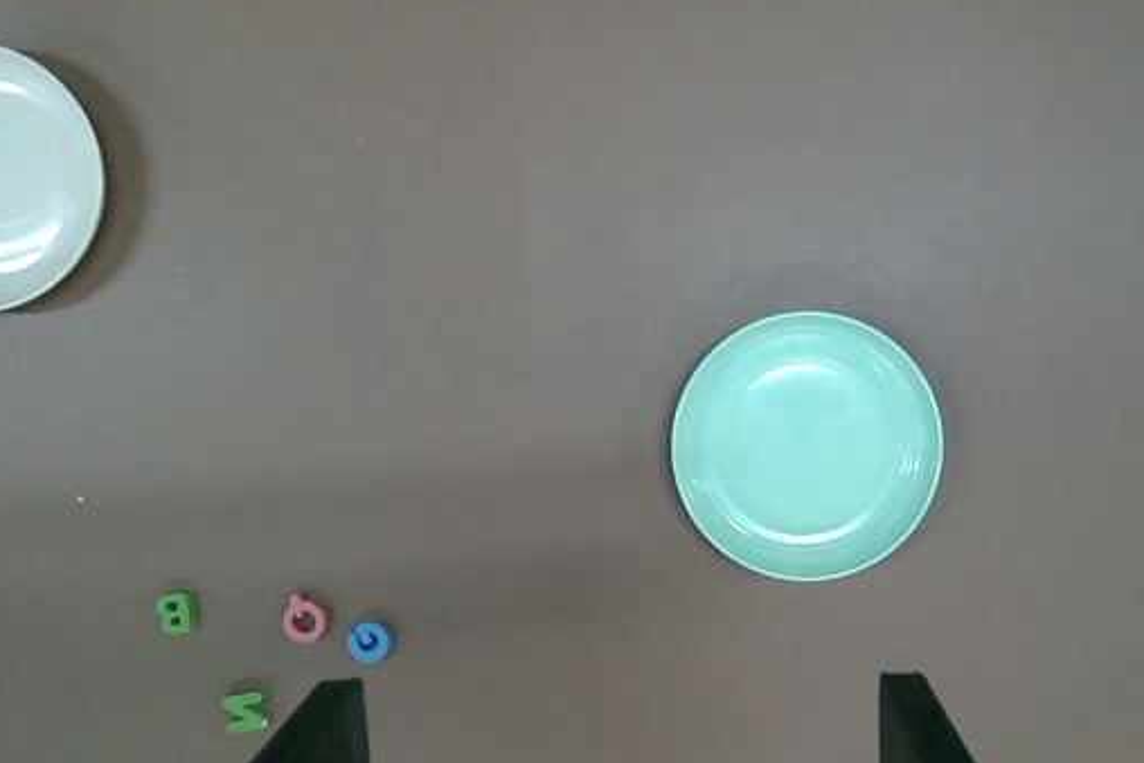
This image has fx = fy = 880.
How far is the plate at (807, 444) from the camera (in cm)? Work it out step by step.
Real size ≈ 19.7 cm
Edges: (672, 445), (942, 445)
Apparent size = 942 − 672 = 270 px
Depth = focal length × real size / apparent size = 880 × 19.7 / 270 = 64.2 cm
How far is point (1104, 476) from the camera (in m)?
0.656
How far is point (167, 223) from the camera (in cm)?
66.0
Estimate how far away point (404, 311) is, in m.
0.660
